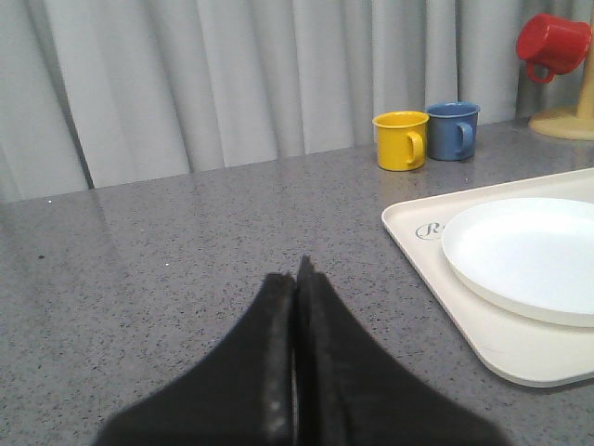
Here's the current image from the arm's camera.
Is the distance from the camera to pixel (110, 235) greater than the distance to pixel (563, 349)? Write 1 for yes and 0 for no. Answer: 1
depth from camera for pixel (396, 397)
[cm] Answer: ~6.6cm.
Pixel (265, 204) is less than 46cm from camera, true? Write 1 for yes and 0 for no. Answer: 0
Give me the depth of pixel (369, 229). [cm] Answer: ~50.3cm.
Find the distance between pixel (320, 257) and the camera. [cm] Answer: ~46.4cm.
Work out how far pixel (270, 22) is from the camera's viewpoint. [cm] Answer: ~69.0cm.
